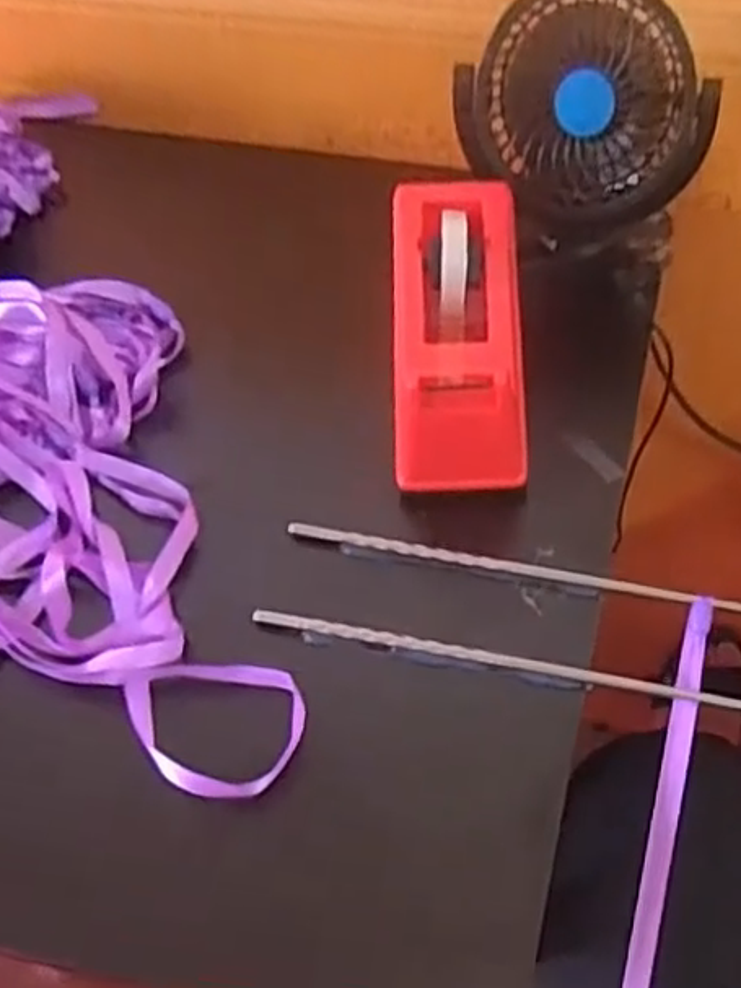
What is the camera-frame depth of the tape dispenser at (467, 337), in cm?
47.3
